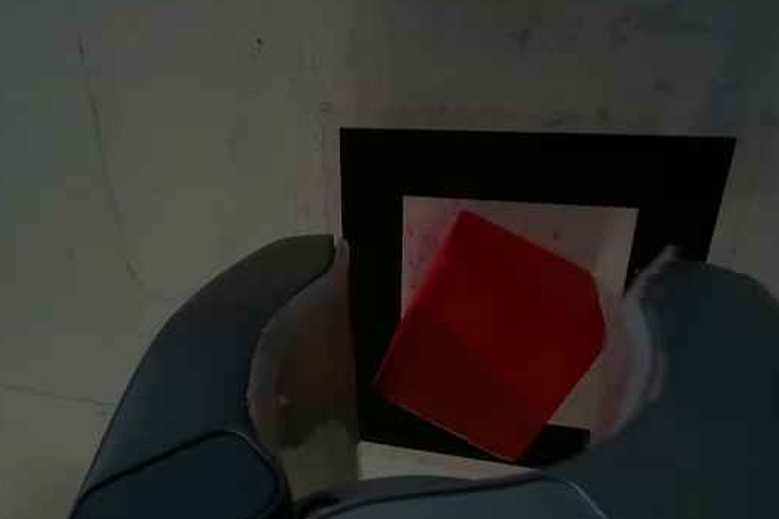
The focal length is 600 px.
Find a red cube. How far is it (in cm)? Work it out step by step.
Position in the image: (500, 335)
Edge pixels: (415, 297), (576, 381)
Apparent size = √((576 − 415)² + (381 − 297)²) = 182 px
Actual size ≈ 4.0 cm
Depth = focal length × actual size ÷ apparent size = 600 × 4.0 ÷ 182 = 13.2 cm
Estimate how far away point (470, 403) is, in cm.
13.8
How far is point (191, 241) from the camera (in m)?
0.195
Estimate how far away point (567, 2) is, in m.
0.138
